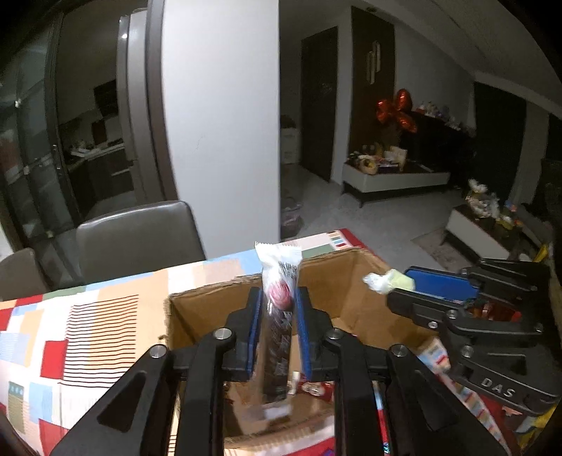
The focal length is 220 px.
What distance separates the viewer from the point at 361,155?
1990mm

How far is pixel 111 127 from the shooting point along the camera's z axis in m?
2.244

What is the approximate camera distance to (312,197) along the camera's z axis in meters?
2.377

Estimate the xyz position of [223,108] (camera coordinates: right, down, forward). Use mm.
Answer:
(-276, -653, 918)

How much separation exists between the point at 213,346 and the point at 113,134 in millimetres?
3749

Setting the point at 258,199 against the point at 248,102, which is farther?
the point at 258,199

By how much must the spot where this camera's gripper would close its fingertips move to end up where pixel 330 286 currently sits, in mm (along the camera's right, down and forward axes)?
(68, 28, 142)

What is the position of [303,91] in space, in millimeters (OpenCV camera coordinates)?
(367, -2191, 2659)

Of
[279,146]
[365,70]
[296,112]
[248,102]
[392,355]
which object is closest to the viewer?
[392,355]

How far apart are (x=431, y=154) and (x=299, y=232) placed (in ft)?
8.070

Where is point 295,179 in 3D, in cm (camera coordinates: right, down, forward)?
(23.3, -80.5, 284.0)

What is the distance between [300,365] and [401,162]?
252.9 centimetres

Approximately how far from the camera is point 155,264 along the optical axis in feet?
1.538

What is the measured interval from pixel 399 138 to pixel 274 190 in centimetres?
199.4

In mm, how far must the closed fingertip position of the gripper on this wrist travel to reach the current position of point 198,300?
113

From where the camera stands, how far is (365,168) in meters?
1.941

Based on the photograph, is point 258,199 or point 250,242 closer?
point 258,199

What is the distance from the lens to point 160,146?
35.71 inches

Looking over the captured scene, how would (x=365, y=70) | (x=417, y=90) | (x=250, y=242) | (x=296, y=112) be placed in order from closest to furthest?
(x=250, y=242) < (x=365, y=70) < (x=417, y=90) < (x=296, y=112)

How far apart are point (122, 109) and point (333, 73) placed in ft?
7.315

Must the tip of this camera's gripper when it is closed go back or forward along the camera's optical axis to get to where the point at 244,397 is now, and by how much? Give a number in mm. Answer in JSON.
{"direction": "forward", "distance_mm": 94}

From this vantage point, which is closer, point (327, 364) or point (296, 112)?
point (327, 364)

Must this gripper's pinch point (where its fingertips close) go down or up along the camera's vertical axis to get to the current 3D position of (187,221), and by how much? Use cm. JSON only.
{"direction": "up", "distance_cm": 7.6}

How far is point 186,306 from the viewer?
201mm

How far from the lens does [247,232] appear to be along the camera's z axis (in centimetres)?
141.3

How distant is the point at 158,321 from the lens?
1.059ft

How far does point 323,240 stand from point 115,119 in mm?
3579
